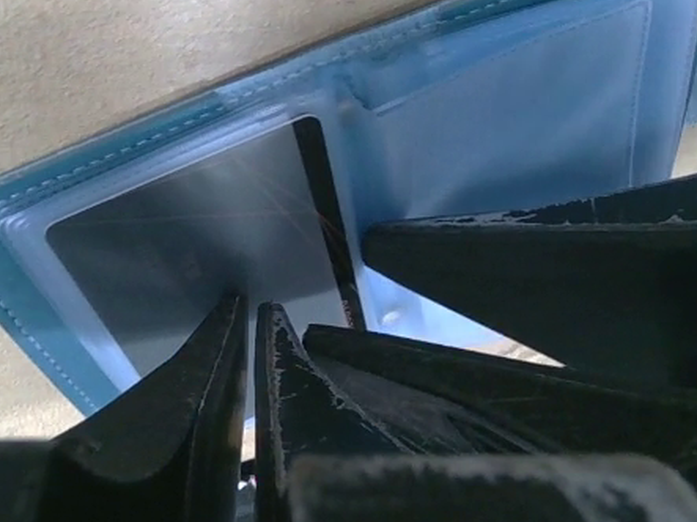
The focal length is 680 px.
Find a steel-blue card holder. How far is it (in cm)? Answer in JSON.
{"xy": [496, 102], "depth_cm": 14.0}
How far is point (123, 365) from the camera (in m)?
0.151
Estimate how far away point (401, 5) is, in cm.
12.6
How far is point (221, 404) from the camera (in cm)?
9.5
